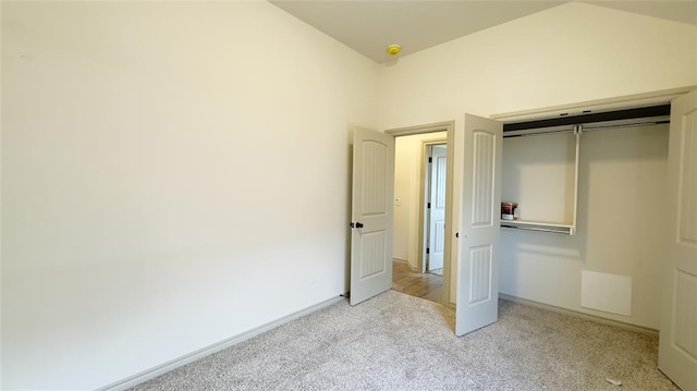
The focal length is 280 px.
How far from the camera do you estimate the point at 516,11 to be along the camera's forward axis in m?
2.66

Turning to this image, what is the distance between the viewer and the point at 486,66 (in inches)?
117

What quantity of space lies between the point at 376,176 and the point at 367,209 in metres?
0.42

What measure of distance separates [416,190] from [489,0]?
2780mm

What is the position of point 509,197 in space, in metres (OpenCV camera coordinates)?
(1.91, 0.03, 3.34)

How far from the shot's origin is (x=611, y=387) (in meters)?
1.88

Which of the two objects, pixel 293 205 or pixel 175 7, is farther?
pixel 293 205

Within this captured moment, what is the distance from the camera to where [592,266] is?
9.33 ft

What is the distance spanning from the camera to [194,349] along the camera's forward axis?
7.05ft

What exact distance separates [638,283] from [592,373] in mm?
1222

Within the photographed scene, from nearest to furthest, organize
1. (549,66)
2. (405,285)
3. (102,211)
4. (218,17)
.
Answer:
(102,211), (218,17), (549,66), (405,285)

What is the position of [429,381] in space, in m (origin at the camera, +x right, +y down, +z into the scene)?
(0.55, 1.27, 1.93)

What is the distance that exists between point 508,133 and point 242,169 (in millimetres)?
2865

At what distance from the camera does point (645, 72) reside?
87.8 inches

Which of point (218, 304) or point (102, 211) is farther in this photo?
point (218, 304)

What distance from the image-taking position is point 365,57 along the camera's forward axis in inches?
143

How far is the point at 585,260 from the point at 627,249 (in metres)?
0.34

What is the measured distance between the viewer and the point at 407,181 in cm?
495

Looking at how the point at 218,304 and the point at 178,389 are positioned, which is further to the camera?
the point at 218,304

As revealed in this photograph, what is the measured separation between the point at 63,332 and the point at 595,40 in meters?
4.39

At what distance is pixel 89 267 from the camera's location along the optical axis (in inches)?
66.7

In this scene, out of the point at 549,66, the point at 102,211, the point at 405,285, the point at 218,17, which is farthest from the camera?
the point at 405,285

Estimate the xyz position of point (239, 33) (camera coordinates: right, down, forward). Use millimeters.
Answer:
(-916, -1359, 2359)
